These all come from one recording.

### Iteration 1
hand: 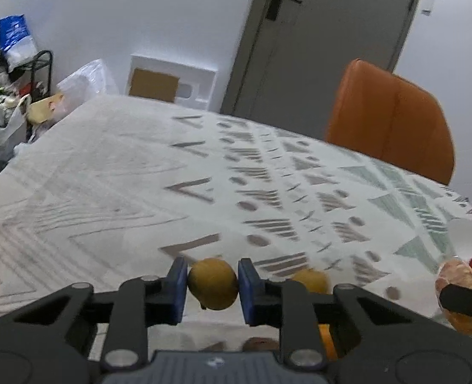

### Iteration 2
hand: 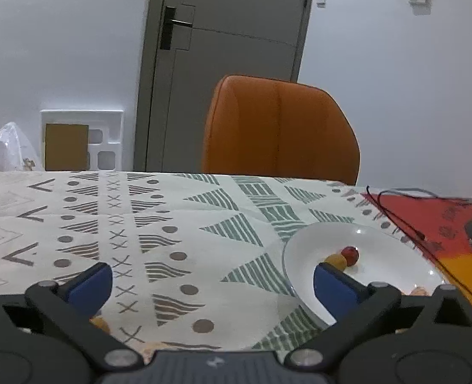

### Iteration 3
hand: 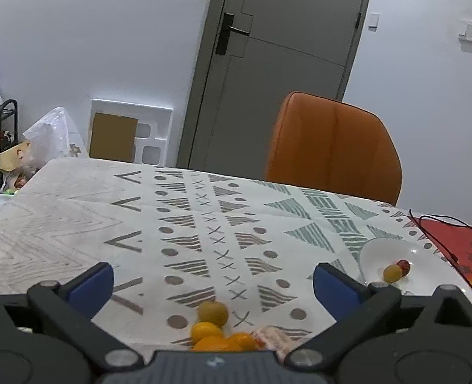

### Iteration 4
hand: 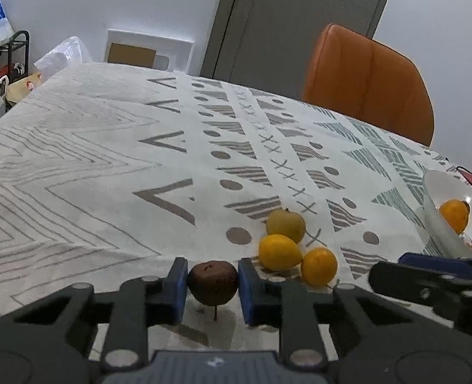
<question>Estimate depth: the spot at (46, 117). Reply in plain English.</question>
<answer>Close to 0.27 metres.</answer>
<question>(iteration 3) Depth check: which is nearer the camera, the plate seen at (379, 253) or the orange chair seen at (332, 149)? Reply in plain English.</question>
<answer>I'd say the plate.</answer>
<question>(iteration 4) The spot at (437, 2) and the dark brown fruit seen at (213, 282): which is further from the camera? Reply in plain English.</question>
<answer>Farther: the spot at (437, 2)</answer>
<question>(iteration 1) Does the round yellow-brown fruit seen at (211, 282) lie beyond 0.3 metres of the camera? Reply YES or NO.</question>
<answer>NO.</answer>
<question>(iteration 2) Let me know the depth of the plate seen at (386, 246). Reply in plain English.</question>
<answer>Its depth is about 0.38 metres.</answer>
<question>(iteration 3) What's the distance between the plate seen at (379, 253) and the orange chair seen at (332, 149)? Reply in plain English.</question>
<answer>About 0.53 metres, straight-line.</answer>
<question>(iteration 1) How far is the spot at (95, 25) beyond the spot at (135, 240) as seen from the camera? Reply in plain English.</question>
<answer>1.18 metres more distance.</answer>
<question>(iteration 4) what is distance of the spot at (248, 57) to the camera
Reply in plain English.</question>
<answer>About 1.61 metres.</answer>
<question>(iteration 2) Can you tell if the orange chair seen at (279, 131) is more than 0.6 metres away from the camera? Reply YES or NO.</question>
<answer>YES.</answer>
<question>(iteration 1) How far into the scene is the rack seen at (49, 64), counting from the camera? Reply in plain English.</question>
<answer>1.42 metres from the camera.</answer>
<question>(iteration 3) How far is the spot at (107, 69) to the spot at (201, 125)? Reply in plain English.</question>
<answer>They're about 0.62 metres apart.</answer>
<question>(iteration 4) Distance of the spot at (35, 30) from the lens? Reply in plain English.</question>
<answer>Estimated at 1.30 metres.</answer>
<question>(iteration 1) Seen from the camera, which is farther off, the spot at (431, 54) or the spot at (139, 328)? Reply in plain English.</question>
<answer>The spot at (431, 54).</answer>
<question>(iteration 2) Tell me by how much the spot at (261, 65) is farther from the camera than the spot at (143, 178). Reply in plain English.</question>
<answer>Depth difference is 1.20 metres.</answer>
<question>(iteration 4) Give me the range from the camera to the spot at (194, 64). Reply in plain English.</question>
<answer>Roughly 1.59 metres.</answer>
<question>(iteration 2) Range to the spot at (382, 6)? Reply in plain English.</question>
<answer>I'd say 1.07 metres.</answer>
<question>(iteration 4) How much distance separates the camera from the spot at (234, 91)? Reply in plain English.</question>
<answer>It's roughly 0.46 metres from the lens.</answer>
